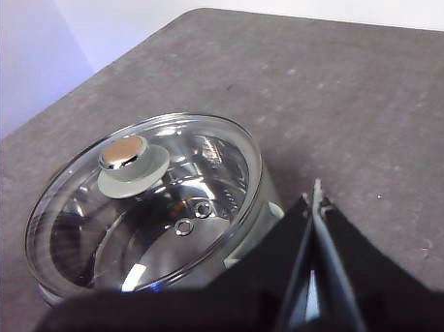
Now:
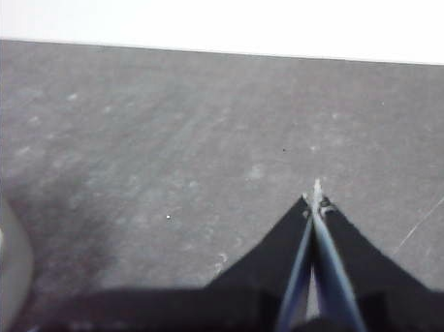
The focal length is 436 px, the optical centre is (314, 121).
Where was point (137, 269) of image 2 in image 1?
hidden
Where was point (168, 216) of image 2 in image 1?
[379, 196]
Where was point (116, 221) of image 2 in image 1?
[338, 193]
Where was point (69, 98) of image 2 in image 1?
[289, 72]
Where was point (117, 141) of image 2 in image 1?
[331, 119]
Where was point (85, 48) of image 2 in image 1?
[296, 21]
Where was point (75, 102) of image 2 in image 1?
[294, 76]
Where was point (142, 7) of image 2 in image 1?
out of view
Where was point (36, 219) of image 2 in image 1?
[278, 182]
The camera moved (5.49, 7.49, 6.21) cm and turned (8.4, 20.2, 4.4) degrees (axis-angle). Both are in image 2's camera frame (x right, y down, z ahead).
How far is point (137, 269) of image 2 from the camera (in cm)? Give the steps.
In image 1: hidden, so can't triangulate
Depth by eye ~ 41.3 cm
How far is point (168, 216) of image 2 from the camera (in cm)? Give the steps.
In image 1: (379, 196)
Lens distortion: small
Corrected for the turn = (379, 196) rotated by (-8.4, -20.2, -4.4) degrees = (231, 266)
Shift in x = 231 - 168 = 63 px
Pixels from centre = 231 - 314 = -83 px
Depth = (focal length * move right - pixels from centre * move ahead) / shift = (436 * 5.49 - (-83) * 6.21) / 63 = (2393.64 - (-515.43)) / 63 = 2909.07 / 63 = 46.2 cm
